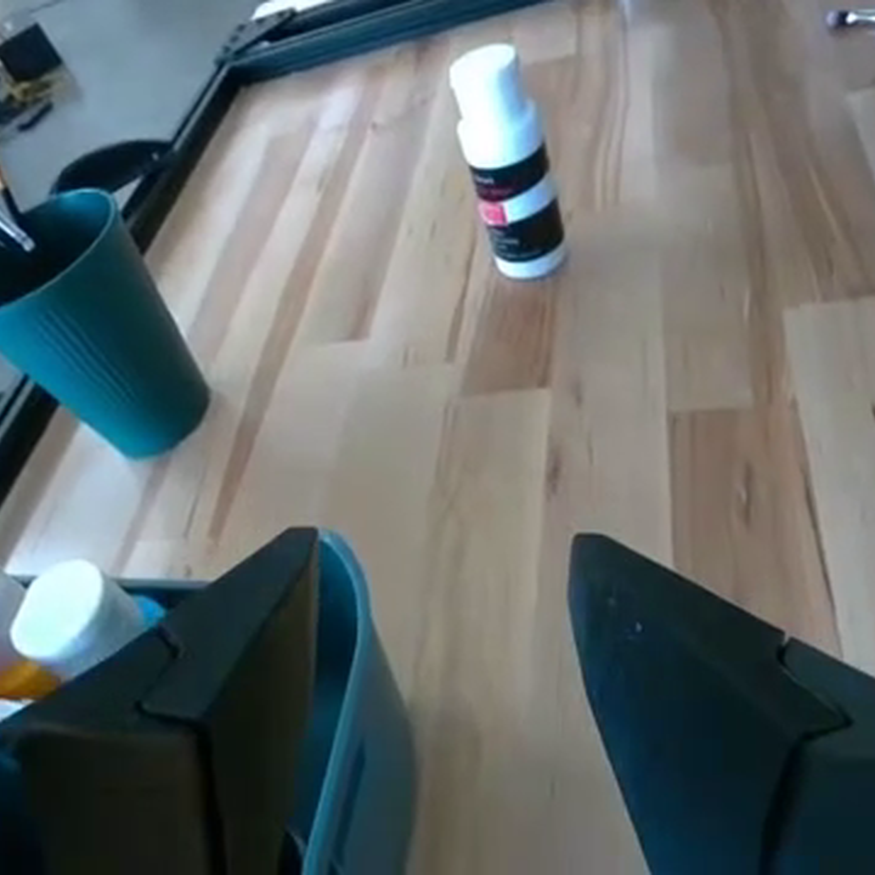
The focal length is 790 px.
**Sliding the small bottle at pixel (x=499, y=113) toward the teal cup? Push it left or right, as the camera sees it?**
left

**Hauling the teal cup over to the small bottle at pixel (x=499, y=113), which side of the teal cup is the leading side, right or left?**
right

